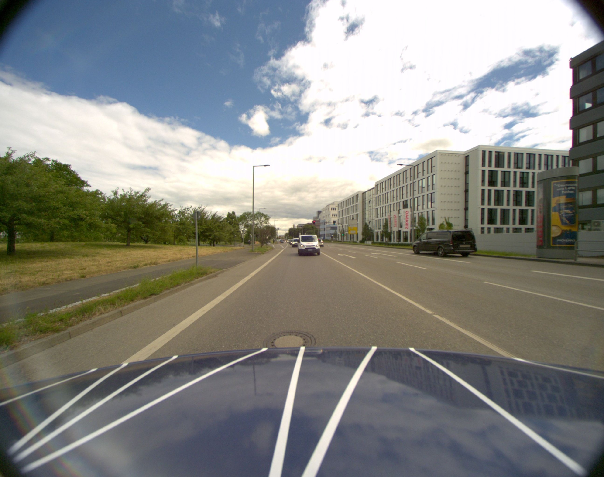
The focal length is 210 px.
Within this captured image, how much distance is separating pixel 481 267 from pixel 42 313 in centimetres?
1549

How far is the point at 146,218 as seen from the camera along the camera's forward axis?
17.8m

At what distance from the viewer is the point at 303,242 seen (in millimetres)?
21005

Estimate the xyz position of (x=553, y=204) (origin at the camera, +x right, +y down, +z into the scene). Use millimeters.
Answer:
(13286, -1951, 11262)

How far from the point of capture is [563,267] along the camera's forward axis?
31.8 ft

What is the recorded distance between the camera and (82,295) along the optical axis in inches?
252

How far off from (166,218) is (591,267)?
27.6 m

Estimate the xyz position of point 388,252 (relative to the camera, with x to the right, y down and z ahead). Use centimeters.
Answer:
(872, 115, 2161)

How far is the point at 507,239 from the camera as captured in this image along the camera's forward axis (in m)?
18.9

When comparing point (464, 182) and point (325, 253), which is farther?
point (464, 182)

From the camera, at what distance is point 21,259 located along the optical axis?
10400 mm

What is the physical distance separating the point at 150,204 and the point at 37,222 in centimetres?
1154

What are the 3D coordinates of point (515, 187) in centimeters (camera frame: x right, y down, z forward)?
(3980, -992, 3978)

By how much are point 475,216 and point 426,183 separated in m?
10.6

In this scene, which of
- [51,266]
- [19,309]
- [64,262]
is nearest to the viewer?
[19,309]

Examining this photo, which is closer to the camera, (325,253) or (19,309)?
(19,309)

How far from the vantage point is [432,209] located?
42080mm

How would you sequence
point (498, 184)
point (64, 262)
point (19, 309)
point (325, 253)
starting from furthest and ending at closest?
point (498, 184) → point (325, 253) → point (64, 262) → point (19, 309)

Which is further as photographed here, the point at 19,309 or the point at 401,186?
the point at 401,186

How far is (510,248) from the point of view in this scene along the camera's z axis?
18.7 metres

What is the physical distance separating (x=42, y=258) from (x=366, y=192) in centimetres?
7755

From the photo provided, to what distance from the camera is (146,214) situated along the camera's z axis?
18.0 metres

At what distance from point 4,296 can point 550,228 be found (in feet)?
74.1
